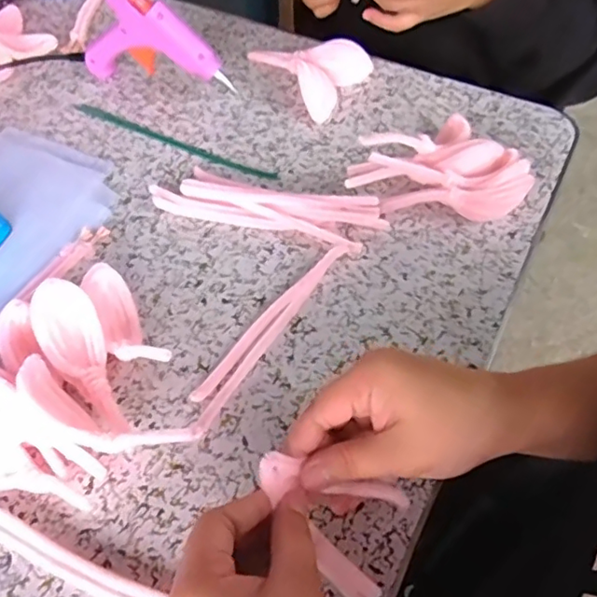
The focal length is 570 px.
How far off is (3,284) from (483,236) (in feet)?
1.120

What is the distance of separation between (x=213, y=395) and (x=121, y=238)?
0.146m

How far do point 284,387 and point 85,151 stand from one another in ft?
0.881

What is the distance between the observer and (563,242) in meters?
1.220

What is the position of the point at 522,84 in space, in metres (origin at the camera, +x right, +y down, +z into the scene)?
(0.225, -0.214, 0.572)

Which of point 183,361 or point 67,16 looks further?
point 67,16

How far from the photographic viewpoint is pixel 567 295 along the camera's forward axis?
1162mm

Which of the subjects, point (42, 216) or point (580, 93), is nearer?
point (42, 216)

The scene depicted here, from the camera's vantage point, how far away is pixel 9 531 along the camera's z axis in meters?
0.303

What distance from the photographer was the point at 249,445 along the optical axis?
0.334 metres

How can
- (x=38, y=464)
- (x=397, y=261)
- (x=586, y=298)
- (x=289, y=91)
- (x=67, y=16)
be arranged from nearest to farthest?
(x=38, y=464) → (x=397, y=261) → (x=289, y=91) → (x=67, y=16) → (x=586, y=298)

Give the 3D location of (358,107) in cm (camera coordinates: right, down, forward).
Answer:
(5.2, -16.4, 49.1)

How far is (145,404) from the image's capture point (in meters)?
0.349

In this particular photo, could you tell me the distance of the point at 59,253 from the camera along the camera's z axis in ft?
1.333

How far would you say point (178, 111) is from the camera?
1.623ft

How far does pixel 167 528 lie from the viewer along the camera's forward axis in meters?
0.310

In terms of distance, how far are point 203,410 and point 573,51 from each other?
1.569 feet

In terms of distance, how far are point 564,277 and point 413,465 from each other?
3.481ft

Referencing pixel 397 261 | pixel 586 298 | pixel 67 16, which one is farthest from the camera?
pixel 586 298

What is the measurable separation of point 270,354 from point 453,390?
140mm

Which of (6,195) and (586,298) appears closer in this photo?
(6,195)

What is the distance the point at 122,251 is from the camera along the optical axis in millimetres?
413

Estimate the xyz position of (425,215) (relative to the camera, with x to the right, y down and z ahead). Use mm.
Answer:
(95, -62, 424)
